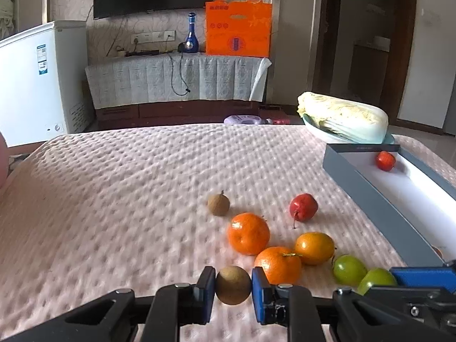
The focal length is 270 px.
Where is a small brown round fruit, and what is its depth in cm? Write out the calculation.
Location: (233, 284)
Edges: (233, 266), (233, 305)
Size in the image = 305 − 266 = 39 px
True size ≈ 2.2 cm
Distance from the camera = focal length × true size ÷ size in the image = 270 × 2.2 ÷ 39 = 15.2 cm
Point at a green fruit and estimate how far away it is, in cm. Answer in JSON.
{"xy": [350, 269], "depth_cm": 21.8}
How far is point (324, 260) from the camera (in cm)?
24.0
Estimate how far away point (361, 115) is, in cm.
45.7
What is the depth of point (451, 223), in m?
0.305
